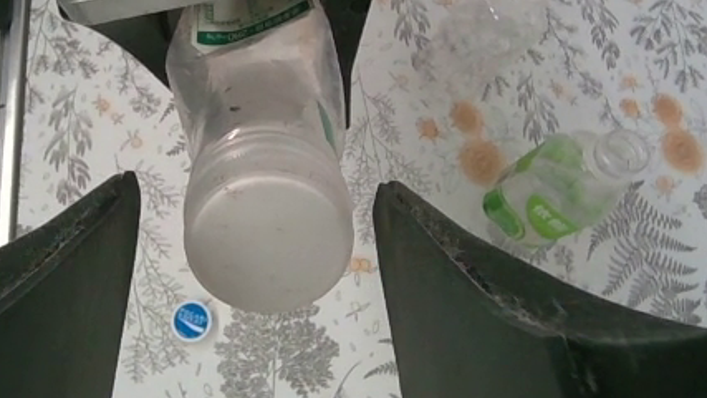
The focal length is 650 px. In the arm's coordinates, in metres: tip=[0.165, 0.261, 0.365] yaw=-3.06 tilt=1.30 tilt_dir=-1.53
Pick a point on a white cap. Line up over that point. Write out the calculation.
White cap: pixel (264, 242)
Spot straight below the gripper: (255, 194)
Error right in the picture ~ 0.002 m
Error up in the picture ~ -0.011 m
Picture right, in the arm's axes = (cos(yaw), sin(yaw)) = (cos(-3.06), sin(-3.06)) = (-0.997, -0.082)
Picture up, in the arm's axes = (-sin(yaw), cos(yaw)) = (0.082, -0.997)
Move = error right * picture right + error up * picture up = 0.002 * (-0.997, -0.082) + (-0.011) * (0.082, -0.997) = (-0.003, 0.011) m
Goal = tip + move = (0.165, 0.261) + (-0.003, 0.011) = (0.162, 0.272) m
Distance to move = sqrt((-0.003)**2 + 0.011**2) = 0.011 m
Lined up to begin with (within 0.02 m)? 0.011 < 0.02, so yes
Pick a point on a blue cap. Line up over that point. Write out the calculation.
Blue cap: pixel (196, 324)
Spot straight below the gripper: (255, 194)
Error right in the picture ~ 0.005 m (as if seen from straight overhead; perspective puts the point's pixel left of the landing spot)
Error up in the picture ~ 0.010 m (as if seen from straight overhead; perspective puts the point's pixel below the landing spot)
Picture right, in the arm's axes = (cos(yaw), sin(yaw)) = (cos(-3.06), sin(-3.06)) = (-0.997, -0.082)
Picture up, in the arm's axes = (-sin(yaw), cos(yaw)) = (0.082, -0.997)
Move = error right * picture right + error up * picture up = 0.005 * (-0.997, -0.082) + 0.010 * (0.082, -0.997) = (-0.004, -0.010) m
Goal = tip + move = (0.165, 0.261) + (-0.004, -0.010) = (0.161, 0.251) m
Distance to move = sqrt((-0.004)**2 + (-0.010)**2) = 0.011 m
Lined up to begin with (within 0.02 m)? 0.011 < 0.02, so yes
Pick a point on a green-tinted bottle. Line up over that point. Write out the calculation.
Green-tinted bottle: pixel (553, 188)
Spot straight below the gripper: (255, 194)
Error right in the picture ~ 0.234 m
Error up in the picture ~ 0.089 m
Picture right, in the arm's axes = (cos(yaw), sin(yaw)) = (cos(-3.06), sin(-3.06)) = (-0.997, -0.082)
Picture up, in the arm's axes = (-sin(yaw), cos(yaw)) = (0.082, -0.997)
Move = error right * picture right + error up * picture up = 0.234 * (-0.997, -0.082) + 0.089 * (0.082, -0.997) = (-0.226, -0.108) m
Goal = tip + move = (0.165, 0.261) + (-0.226, -0.108) = (-0.061, 0.153) m
Distance to move = sqrt((-0.226)**2 + (-0.108)**2) = 0.250 m
Lined up to begin with (within 0.02 m)? 0.250 >= 0.02, so no
